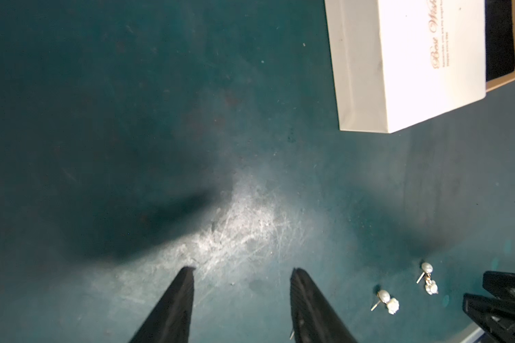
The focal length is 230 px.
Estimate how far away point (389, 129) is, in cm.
12.5
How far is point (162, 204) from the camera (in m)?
0.119
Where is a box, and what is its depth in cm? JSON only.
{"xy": [405, 4], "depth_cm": 11.8}
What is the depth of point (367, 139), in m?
0.165
